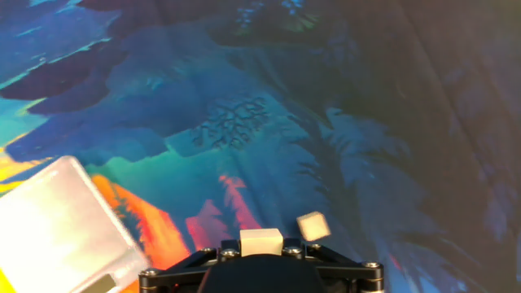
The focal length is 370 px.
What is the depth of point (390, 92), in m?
0.36
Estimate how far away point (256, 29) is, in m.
0.36
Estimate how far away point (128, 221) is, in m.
0.34
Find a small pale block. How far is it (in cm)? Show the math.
Location: (312, 222)
Edges: (300, 231), (325, 222)
Size in the image = √((325 - 300)² + (231 - 222)²) = 27 px
Actual size ≈ 2.4 cm
Depth = focal length × actual size / size in the image = 370 × 2.4 / 27 = 32.9 cm
